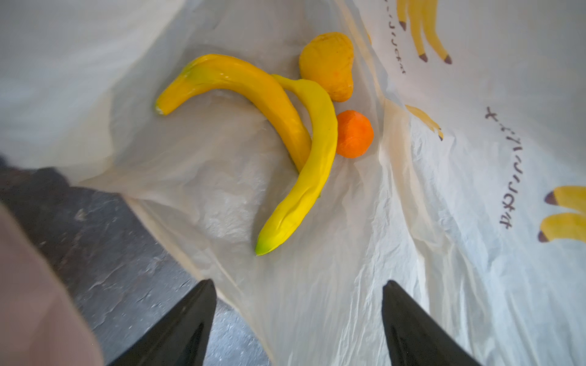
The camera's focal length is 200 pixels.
Operator: How much distance separates the camera from the orange @ (355, 128) (centimetres)?
Robot: 26.5
Operator: Exercise: find the lateral displacement from the fingertips to the orange @ (355, 128). Use centimetres.
Robot: right: 8.0
Operator: Please report the distance between the fingertips and the plastic bag @ (198, 153). Use centimetres.
Robot: 15.2
Operator: In this picture, how far from the camera is the banana @ (214, 71) (centimetres)?
Robot: 18.2
Operator: Lateral offset direction of the banana @ (214, 71) relative to the TCP: left or right?
Robot: left
Operator: Work out whether, in its camera frame, the gripper shifts up or down to point straight at the orange @ (355, 128).
Robot: up
